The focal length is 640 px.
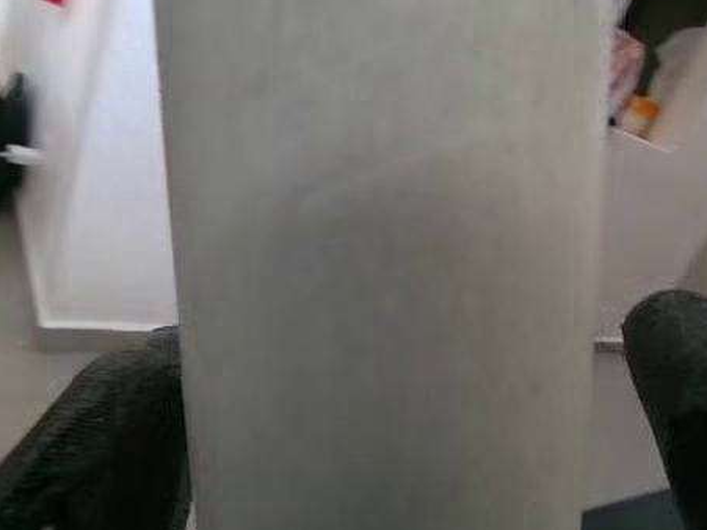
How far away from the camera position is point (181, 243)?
0.064 metres

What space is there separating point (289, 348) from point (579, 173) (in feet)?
0.105

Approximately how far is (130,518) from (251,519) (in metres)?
0.015

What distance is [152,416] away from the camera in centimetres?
7.3

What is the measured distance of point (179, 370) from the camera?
0.078m

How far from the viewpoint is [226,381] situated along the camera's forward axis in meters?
0.062

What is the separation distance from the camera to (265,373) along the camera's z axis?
0.197 feet

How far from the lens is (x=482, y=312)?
0.191 feet

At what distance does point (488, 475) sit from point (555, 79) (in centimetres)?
3.7

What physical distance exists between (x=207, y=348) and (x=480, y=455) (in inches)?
1.11

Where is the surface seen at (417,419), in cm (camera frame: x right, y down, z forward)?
(0.6, 1.4, 5.9)

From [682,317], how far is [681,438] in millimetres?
15

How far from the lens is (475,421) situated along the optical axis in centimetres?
5.9

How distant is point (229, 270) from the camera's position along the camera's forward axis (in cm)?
5.9

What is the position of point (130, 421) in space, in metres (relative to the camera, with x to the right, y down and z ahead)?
(-0.024, 0.017, 0.069)

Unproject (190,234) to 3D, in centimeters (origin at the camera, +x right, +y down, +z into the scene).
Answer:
(-1.6, -0.3, 6.2)

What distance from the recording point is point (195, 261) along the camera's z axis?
0.062 meters

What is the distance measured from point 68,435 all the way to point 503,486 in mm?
44
